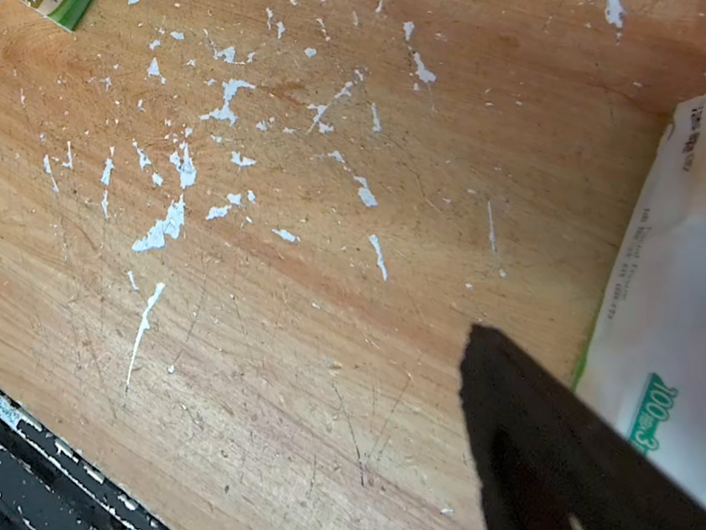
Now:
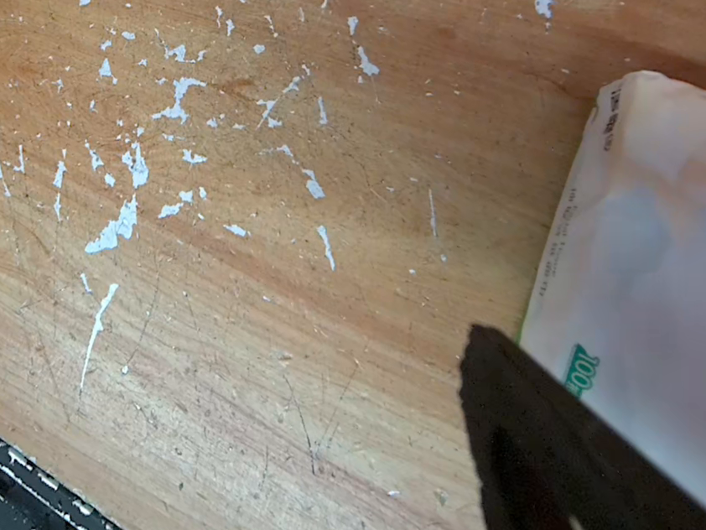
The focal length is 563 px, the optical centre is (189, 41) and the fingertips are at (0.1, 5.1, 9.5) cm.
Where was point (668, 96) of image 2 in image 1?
out of view
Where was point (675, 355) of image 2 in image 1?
out of view
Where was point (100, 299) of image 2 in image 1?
[146, 298]
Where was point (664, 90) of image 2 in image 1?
out of view
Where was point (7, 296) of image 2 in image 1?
[55, 290]
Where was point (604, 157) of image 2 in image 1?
[683, 177]
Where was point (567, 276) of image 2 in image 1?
[640, 300]
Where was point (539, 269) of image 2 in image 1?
[607, 290]
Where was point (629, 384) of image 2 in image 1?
out of view
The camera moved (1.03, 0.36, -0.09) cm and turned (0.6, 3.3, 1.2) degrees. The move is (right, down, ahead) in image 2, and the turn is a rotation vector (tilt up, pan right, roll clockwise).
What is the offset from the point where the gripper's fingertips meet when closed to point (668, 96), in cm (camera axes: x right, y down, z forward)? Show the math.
Same point in image 1: out of view, so can't triangulate
Depth ≈ 20.5 cm
Right of the camera = (x - centre x) * depth / focal length = (668 - 189) * 20.5 / 563 = 17.4 cm
Down from the camera = (y - centre y) * depth / focal length = (96 - 41) * 20.5 / 563 = 2.0 cm
From the fingertips = (right, down, depth) - fingertips = (17.4, 2.0, 20.5) - (0.1, 5.1, 9.5) = (17.3, -3.1, 11.0) cm
Between the fingers? no
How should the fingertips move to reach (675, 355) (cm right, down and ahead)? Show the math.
Same point in image 1: out of view, so can't triangulate
Depth ≈ 18.0 cm
Right of the camera ≈ 15.6 cm
Down from the camera ≈ 9.4 cm
From the fingertips = (right, down, depth) - fingertips = (15.6, 9.4, 18.0) - (0.1, 5.1, 9.5) = (15.5, 4.3, 8.5) cm
Between the fingers? no
